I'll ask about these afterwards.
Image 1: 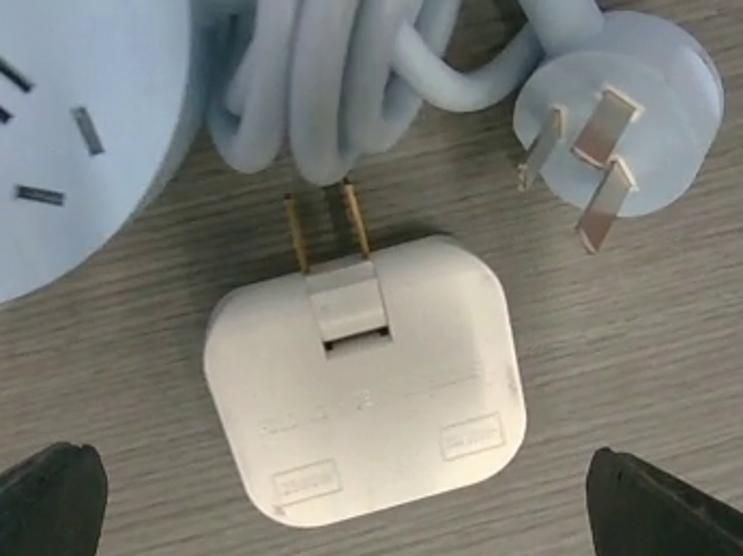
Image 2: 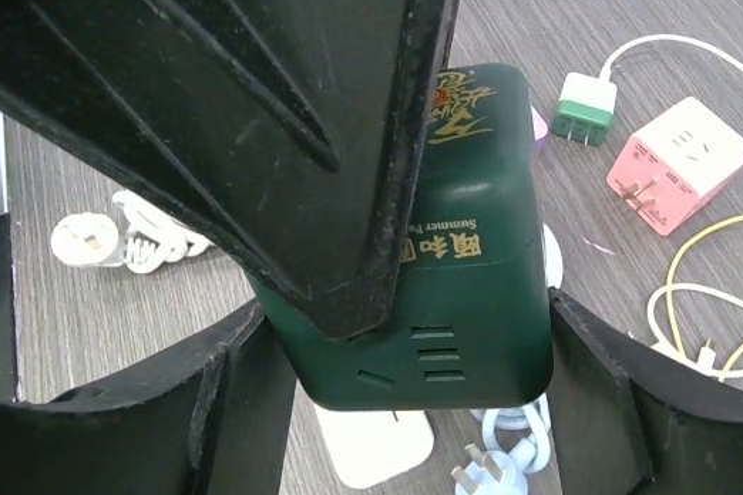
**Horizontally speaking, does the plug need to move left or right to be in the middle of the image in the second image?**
Left

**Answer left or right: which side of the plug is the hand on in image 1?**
Left

